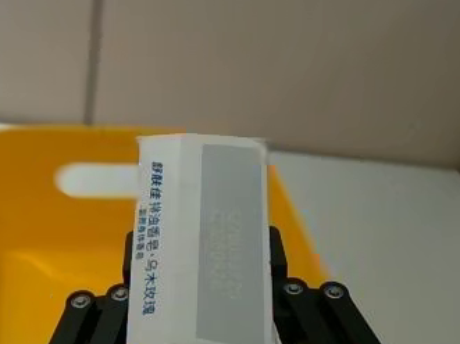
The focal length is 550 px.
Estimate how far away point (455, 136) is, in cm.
54.2
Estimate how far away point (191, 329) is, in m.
0.14
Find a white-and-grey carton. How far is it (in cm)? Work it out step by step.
Position in the image: (200, 244)
Edges: (132, 244), (268, 247)
Span in pixels = √((268 - 132)² + (247 - 244)²) = 136 px
Physical span ≈ 3.7 cm
Distance = focal length × physical span / span in pixels = 550 × 3.7 / 136 = 15.0 cm
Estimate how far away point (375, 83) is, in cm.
49.9
